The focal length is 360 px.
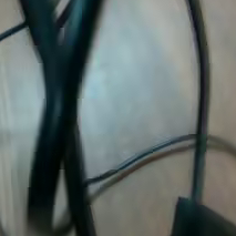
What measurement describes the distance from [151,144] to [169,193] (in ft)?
0.106

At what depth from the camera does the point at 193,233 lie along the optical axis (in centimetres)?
9.4

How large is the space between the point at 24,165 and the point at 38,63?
8.0 cm

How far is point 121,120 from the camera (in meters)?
0.252

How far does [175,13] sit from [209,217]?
235 millimetres

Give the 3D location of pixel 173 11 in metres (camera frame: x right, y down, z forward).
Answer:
(0.043, -0.086, 0.297)

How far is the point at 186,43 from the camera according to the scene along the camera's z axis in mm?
284

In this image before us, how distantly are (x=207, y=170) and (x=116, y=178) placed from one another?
0.186ft

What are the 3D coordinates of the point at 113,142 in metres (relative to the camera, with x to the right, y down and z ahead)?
(-0.004, 0.016, 0.245)

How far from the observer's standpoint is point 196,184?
0.782 ft

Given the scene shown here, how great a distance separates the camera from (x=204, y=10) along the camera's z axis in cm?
30.0

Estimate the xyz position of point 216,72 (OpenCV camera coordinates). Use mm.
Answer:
(69, -33, 275)

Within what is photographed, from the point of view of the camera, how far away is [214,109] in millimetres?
262

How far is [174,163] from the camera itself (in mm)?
243

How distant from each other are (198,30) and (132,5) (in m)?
0.056

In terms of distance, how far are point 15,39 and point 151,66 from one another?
10.8 centimetres

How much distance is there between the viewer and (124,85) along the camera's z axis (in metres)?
0.264

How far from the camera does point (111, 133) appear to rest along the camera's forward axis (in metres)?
0.247
